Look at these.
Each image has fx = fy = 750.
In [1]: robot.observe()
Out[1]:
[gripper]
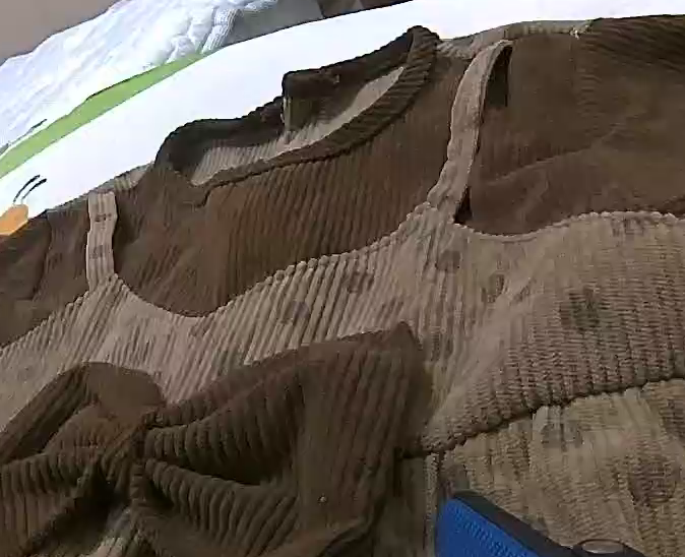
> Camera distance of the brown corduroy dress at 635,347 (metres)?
0.147 m
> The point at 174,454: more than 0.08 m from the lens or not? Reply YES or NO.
YES
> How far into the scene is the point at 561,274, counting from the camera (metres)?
0.166 m
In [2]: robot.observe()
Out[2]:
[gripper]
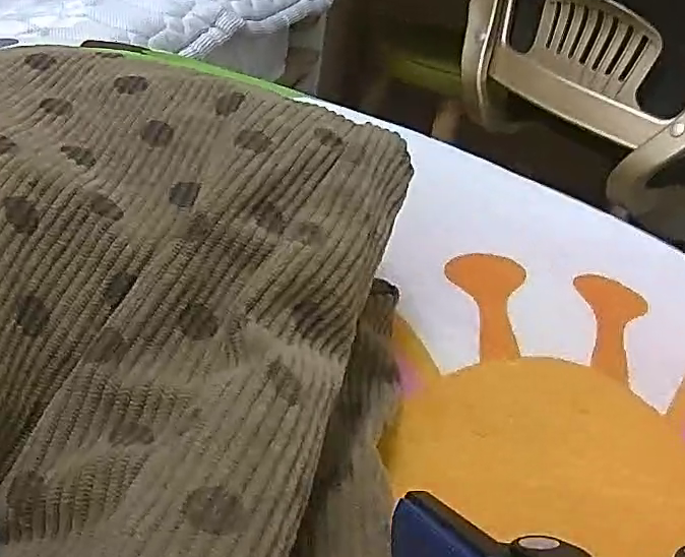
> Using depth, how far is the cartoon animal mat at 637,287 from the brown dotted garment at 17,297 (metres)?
0.230 m
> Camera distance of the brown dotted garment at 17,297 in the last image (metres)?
0.153 m
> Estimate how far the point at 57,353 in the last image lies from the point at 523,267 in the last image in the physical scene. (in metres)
0.185 m
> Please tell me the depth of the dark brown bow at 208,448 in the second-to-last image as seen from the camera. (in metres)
0.170 m
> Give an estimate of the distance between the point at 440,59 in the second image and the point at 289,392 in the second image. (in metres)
1.344 m
